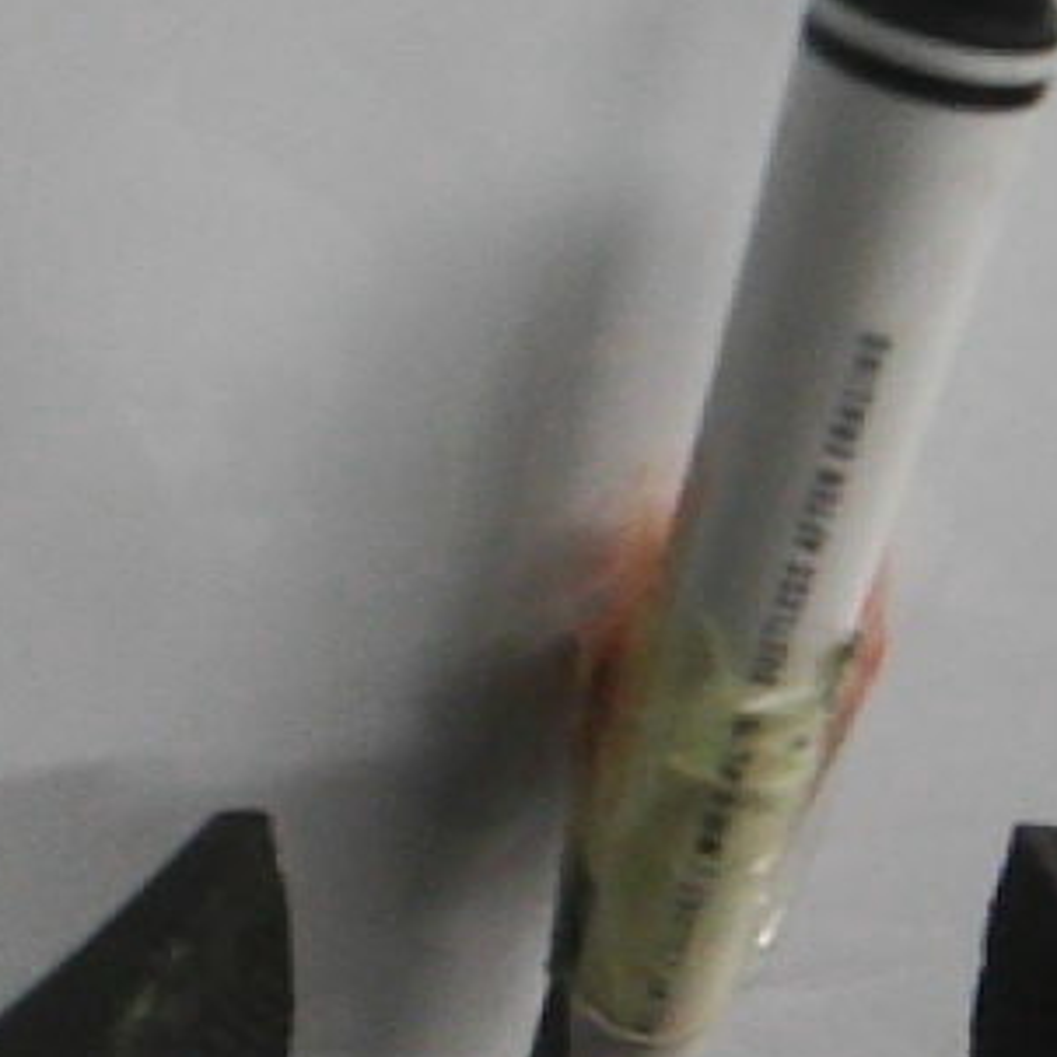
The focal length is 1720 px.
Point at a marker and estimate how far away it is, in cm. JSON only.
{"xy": [932, 26], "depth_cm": 10.3}
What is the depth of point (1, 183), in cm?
10.7
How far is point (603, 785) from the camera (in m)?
0.14
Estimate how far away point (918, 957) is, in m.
0.20
